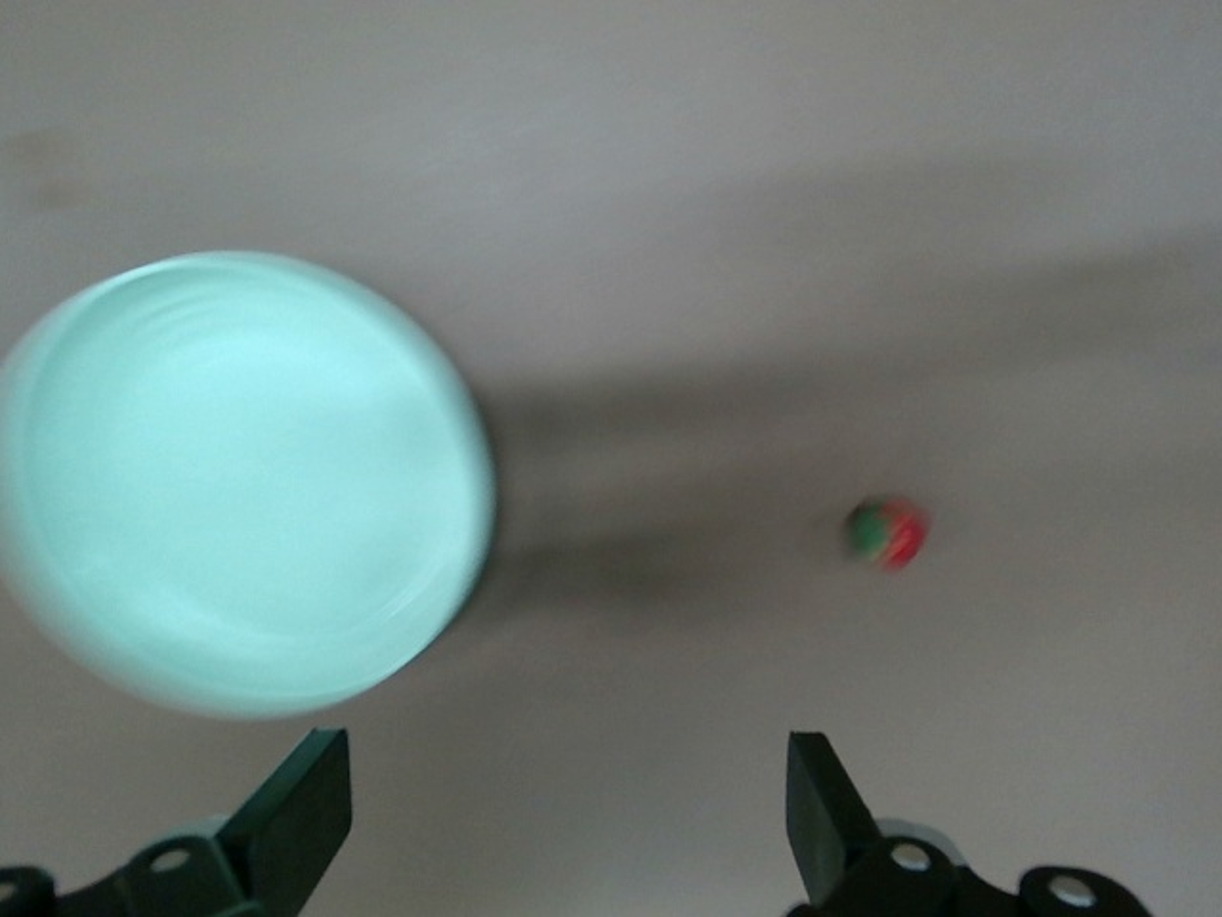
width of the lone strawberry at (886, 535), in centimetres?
approximately 3.9 centimetres
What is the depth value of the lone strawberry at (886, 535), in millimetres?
approximately 356 millimetres
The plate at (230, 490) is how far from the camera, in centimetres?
approximately 33.3 centimetres
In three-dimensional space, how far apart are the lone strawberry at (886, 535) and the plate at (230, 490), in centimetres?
approximately 30.7 centimetres
